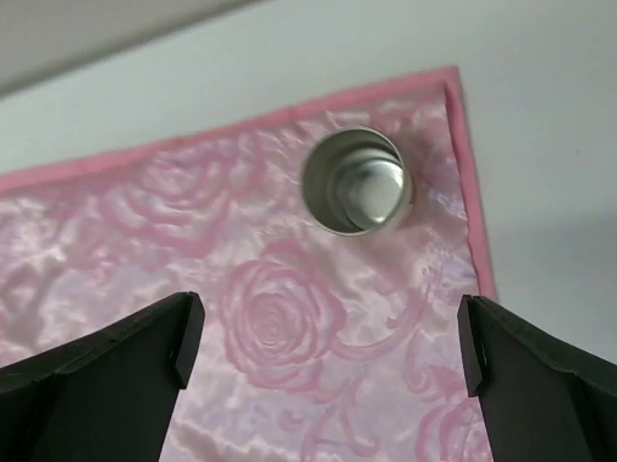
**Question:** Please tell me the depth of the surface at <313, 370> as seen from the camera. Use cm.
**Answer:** Around 42 cm.

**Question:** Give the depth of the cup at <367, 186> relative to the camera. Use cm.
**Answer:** Around 41 cm.

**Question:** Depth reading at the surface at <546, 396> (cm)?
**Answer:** Around 9 cm.

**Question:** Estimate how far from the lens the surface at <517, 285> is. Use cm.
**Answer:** Around 36 cm.

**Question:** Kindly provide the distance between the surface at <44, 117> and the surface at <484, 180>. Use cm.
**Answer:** Around 47 cm.

